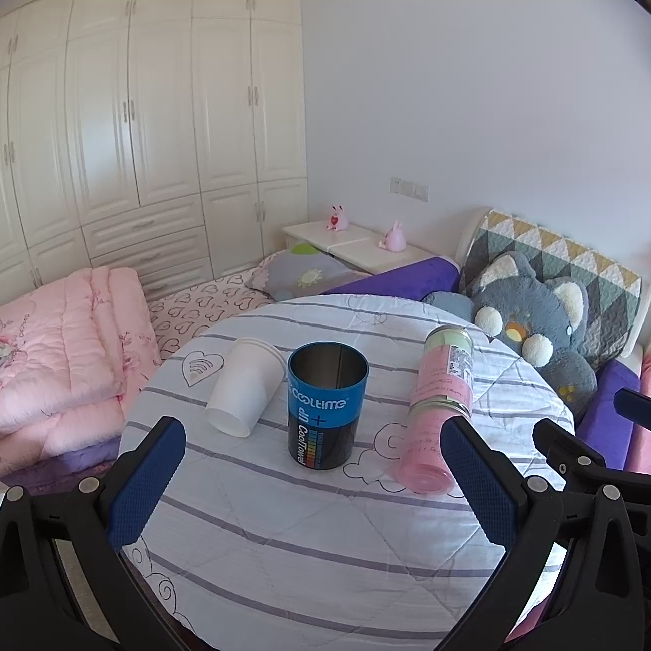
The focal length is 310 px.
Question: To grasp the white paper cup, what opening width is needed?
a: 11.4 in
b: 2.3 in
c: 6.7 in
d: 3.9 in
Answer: b: 2.3 in

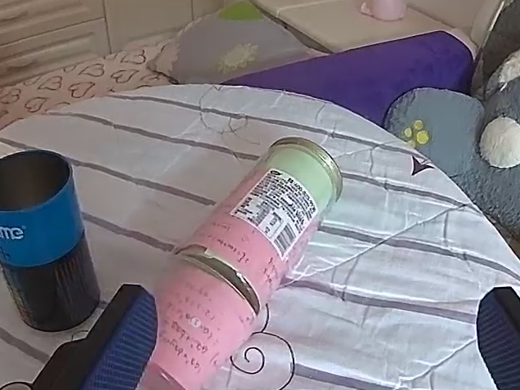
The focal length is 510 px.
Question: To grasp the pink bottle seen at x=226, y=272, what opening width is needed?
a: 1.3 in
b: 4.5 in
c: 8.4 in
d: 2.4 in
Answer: d: 2.4 in

